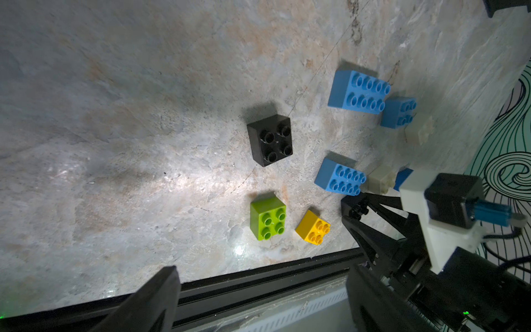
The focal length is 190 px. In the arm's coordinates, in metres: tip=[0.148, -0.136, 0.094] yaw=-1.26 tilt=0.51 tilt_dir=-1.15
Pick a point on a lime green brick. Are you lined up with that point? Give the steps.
Lime green brick: pixel (268, 210)
Where the gripper would land: (214, 193)
Gap right in the image ≈ 0.045 m
Gap up in the image ≈ -0.022 m
Image right, in the arm's axes = (cos(yaw), sin(yaw)) = (cos(-1.26), sin(-1.26)) = (0.306, -0.952)
Image up, in the arm's axes = (-sin(yaw), cos(yaw)) = (0.952, 0.306)
Move = gap right × image right + gap up × image up = 0.045 × (0.306, -0.952) + (-0.022) × (0.952, 0.306) = (-0.007, -0.050) m
Target = tip + move = (0.148, -0.136) + (-0.007, -0.050) = (0.141, -0.186) m
Distance to move = √((-0.007)² + (-0.050)²) = 0.050 m
Lined up (within 0.02 m)? 0.050 ≥ 0.02, so no
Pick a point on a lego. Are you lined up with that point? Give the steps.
Lego: pixel (358, 92)
Where the gripper would land: (214, 193)
Gap right in the image ≈ 0.145 m
Gap up in the image ≈ 0.075 m
Image right, in the arm's axes = (cos(yaw), sin(yaw)) = (cos(-1.26), sin(-1.26)) = (0.306, -0.952)
Image up, in the arm's axes = (-sin(yaw), cos(yaw)) = (0.952, 0.306)
Move = gap right × image right + gap up × image up = 0.145 × (0.306, -0.952) + 0.075 × (0.952, 0.306) = (0.116, -0.115) m
Target = tip + move = (0.148, -0.136) + (0.116, -0.115) = (0.264, -0.251) m
Distance to move = √(0.116² + (-0.115)²) = 0.163 m
Lined up (within 0.02 m)? 0.163 ≥ 0.02, so no
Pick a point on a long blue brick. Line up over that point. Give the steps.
Long blue brick: pixel (340, 179)
Where the gripper would land: (214, 193)
Gap right in the image ≈ 0.142 m
Gap up in the image ≈ -0.013 m, ignoring height (the point only appears above the landing spot because of the viewpoint)
Image right, in the arm's axes = (cos(yaw), sin(yaw)) = (cos(-1.26), sin(-1.26)) = (0.306, -0.952)
Image up, in the arm's axes = (-sin(yaw), cos(yaw)) = (0.952, 0.306)
Move = gap right × image right + gap up × image up = 0.142 × (0.306, -0.952) + (-0.013) × (0.952, 0.306) = (0.031, -0.139) m
Target = tip + move = (0.148, -0.136) + (0.031, -0.139) = (0.179, -0.275) m
Distance to move = √(0.031² + (-0.139)²) = 0.142 m
Already lined up (within 0.02 m)? 0.142 ≥ 0.02, so no
